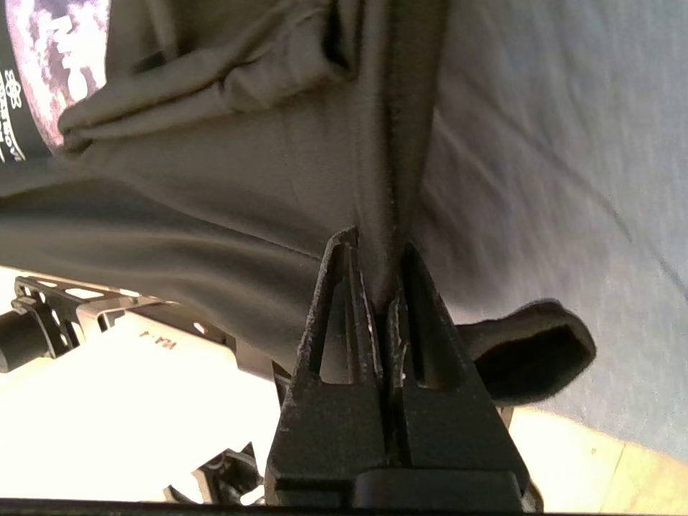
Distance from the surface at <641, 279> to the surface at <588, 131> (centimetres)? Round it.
Straight line: 5cm.

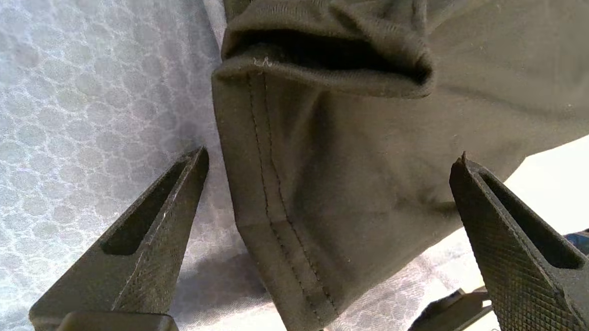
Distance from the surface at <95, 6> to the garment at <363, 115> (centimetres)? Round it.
Straight line: 10cm.

